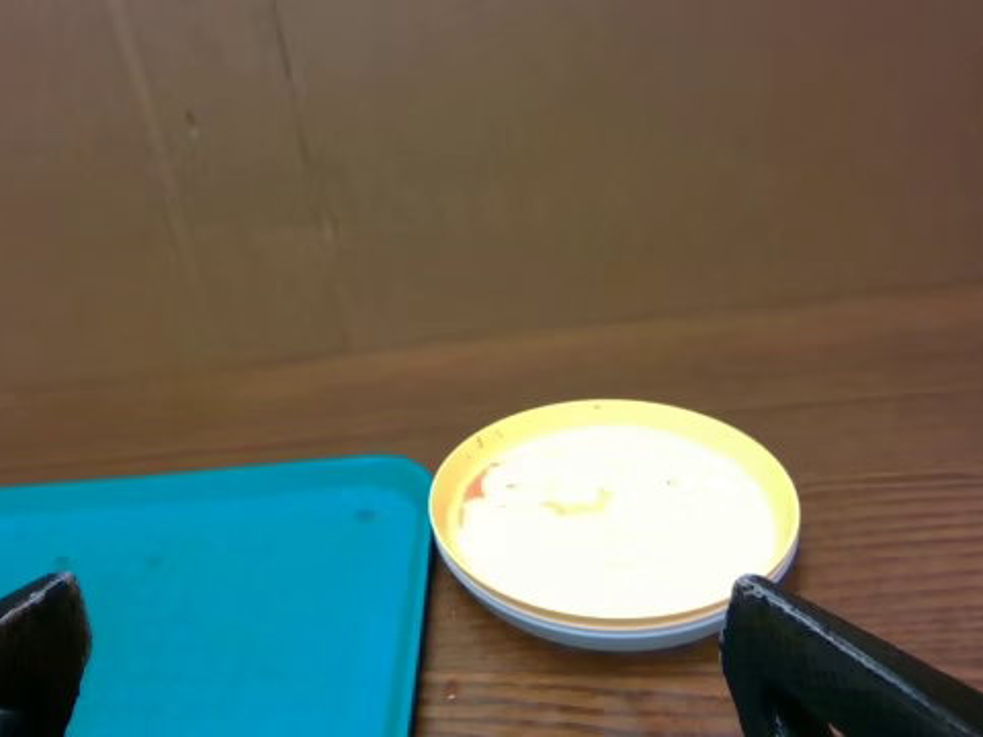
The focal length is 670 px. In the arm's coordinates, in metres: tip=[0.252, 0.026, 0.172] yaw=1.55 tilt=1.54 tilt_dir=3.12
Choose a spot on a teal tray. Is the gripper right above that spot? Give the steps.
Teal tray: pixel (250, 566)
Spot straight below the gripper: below the picture
Gap right in the picture ≈ -0.126 m
Gap up in the picture ≈ 0.230 m
Picture right, in the arm's axes = (cos(yaw), sin(yaw)) = (cos(1.55), sin(1.55)) = (0.021, 1.000)
Picture up, in the arm's axes = (-sin(yaw), cos(yaw)) = (-1.000, 0.021)
Move = gap right × picture right + gap up × picture up = -0.126 × (0.021, 1.000) + 0.230 × (-1.000, 0.021) = (-0.233, -0.121) m
Target = tip + move = (0.252, 0.026) + (-0.233, -0.121) = (0.019, -0.095) m
Length of the move = √((-0.233)² + (-0.121)²) = 0.263 m
Lined up (within 0.02 m)? 0.263 ≥ 0.02, so no
